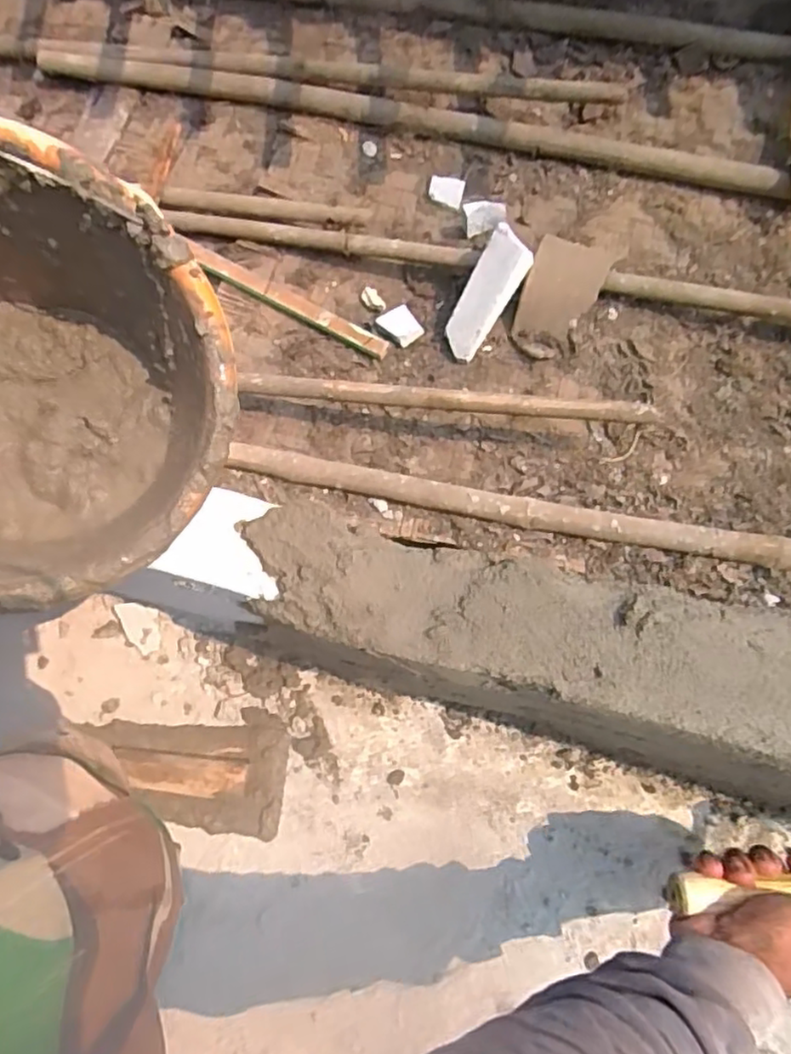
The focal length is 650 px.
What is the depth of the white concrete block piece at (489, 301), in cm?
131.7
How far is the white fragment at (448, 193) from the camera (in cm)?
147.3
